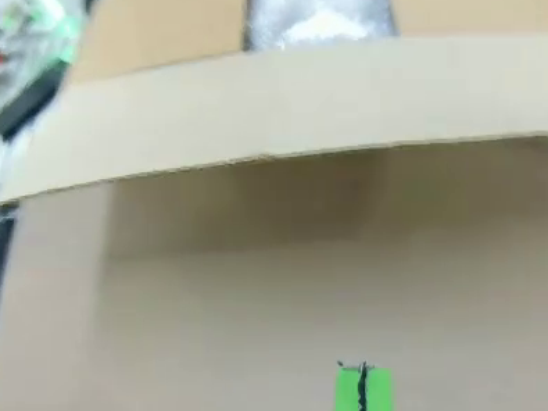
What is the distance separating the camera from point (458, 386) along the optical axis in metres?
0.28

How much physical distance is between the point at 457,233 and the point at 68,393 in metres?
0.29

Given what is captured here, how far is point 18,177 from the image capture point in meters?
0.23

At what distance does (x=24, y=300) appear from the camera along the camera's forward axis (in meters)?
0.36

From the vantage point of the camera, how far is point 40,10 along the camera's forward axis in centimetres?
75.8

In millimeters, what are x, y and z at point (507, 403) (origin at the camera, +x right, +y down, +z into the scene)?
(141, 119, 267)

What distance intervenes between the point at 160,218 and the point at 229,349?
118 millimetres

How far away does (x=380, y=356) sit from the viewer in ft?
0.98

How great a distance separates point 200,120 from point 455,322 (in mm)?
200

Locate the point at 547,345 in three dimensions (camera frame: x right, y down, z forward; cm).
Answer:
(17.4, 8.7, 28.1)

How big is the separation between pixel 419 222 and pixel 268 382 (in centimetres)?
15.0

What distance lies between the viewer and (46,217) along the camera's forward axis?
397 mm

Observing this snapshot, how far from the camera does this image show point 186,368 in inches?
12.32

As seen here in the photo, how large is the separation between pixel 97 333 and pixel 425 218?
245 millimetres

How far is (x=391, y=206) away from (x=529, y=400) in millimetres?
164

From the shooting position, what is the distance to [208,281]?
34.3 centimetres

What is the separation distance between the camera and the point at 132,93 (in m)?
0.28

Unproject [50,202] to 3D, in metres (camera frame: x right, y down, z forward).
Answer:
(-0.192, -0.007, 0.405)

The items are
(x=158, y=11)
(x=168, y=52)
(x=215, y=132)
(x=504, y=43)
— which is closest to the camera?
(x=215, y=132)

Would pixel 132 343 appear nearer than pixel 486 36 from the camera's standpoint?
No

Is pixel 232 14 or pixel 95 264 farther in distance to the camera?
pixel 95 264

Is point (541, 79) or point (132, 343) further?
point (132, 343)

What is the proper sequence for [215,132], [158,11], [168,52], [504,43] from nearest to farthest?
1. [215,132]
2. [504,43]
3. [168,52]
4. [158,11]
